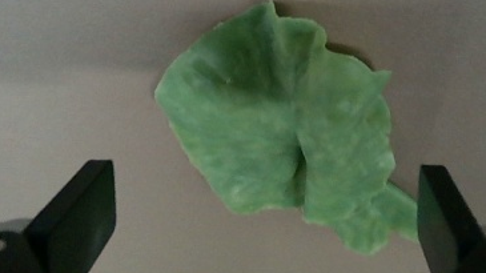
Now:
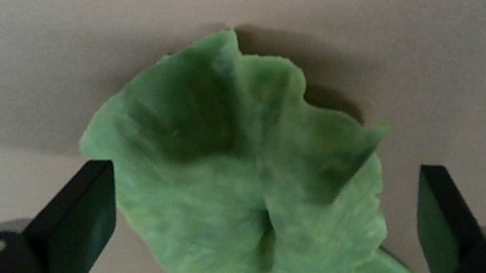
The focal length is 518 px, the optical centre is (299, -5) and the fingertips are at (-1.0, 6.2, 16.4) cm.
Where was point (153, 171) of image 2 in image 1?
[212, 113]
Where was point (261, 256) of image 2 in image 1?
[295, 190]
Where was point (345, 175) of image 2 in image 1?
[359, 113]
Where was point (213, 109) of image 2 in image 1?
[257, 62]
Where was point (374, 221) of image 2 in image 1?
[385, 154]
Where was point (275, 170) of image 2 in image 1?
[305, 108]
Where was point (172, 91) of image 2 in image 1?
[225, 49]
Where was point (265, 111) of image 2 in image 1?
[297, 62]
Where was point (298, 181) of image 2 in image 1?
[323, 114]
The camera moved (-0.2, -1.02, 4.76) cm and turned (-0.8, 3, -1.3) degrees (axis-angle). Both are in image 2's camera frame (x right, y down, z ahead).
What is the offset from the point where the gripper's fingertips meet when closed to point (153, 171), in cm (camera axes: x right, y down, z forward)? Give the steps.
Match in image 1: (212, 113)
Lens distortion: small
With the camera's turn undone = (212, 113) rotated by (0.8, -3, 1.3) degrees = (182, 104)
Shift in y = 104 - 171 = -67 px
Pixels from centre = 104 - (-5) = 109 px
Depth = (focal length * move down - pixels from centre * move ahead) / shift = (518 * (-1.02) - 109 * 4.76) / (-67) = (-528.36 - 518.84) / (-67) = -1047.2 / (-67) = 15.6 cm
Right of the camera = (x - centre x) * depth / focal length = (153 - 299) * 15.6 / 518 = -4.4 cm
Down from the camera = (y - centre y) * depth / focal length = (171 - (-5)) * 15.6 / 518 = 5.3 cm
From the fingertips = (right, down, depth) - fingertips = (-4.4, 5.3, 15.6) - (-1.0, 6.2, 16.4) = (-3.4, -0.9, -0.8) cm
Between the fingers? maybe
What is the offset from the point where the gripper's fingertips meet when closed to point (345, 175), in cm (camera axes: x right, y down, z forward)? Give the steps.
Match in image 1: (359, 113)
Lens distortion: small
With the camera's turn undone = (359, 113) rotated by (0.8, -3, 1.3) degrees = (329, 106)
Shift in y = 106 - 175 = -69 px
Pixels from centre = 106 - (-5) = 111 px
Depth = (focal length * move down - pixels from centre * move ahead) / shift = (518 * (-1.02) - 111 * 4.76) / (-69) = (-528.36 - 528.36) / (-69) = -1056.72 / (-69) = 15.3 cm
Right of the camera = (x - centre x) * depth / focal length = (345 - 299) * 15.3 / 518 = 1.4 cm
Down from the camera = (y - centre y) * depth / focal length = (175 - (-5)) * 15.3 / 518 = 5.3 cm
From the fingertips = (right, down, depth) - fingertips = (1.4, 5.3, 15.3) - (-1.0, 6.2, 16.4) = (2.4, -0.9, -1.1) cm
Between the fingers? maybe
